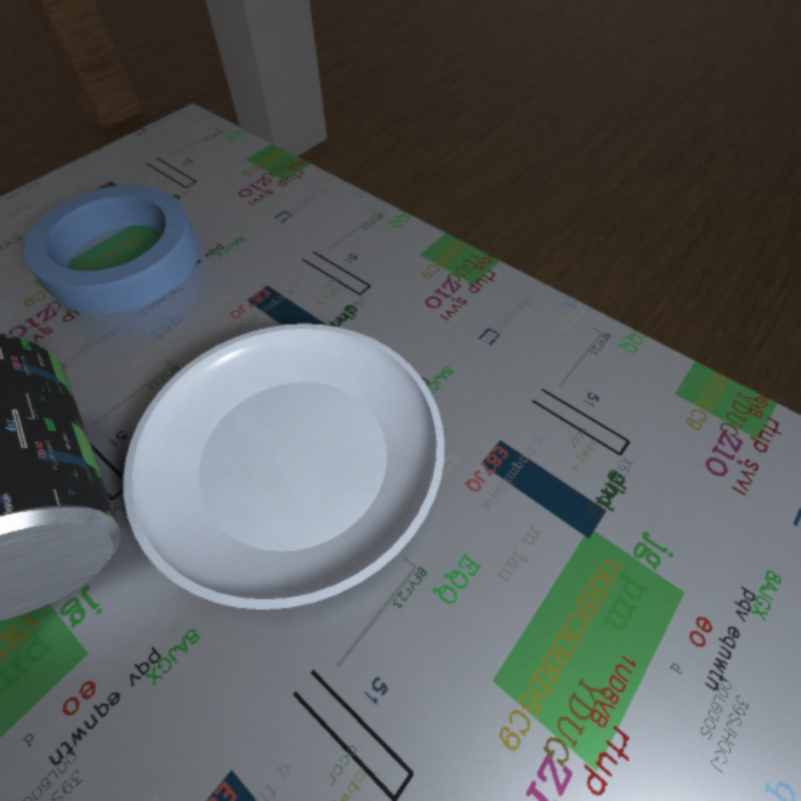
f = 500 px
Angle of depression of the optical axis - 57°
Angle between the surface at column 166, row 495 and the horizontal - 29°
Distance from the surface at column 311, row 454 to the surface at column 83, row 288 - 180 mm
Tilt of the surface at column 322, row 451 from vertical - 90°
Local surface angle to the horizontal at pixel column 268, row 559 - 23°
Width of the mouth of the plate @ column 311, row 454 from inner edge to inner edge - 148 mm
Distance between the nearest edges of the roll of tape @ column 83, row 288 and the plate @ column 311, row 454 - 80 mm
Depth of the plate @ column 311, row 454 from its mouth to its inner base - 18 mm
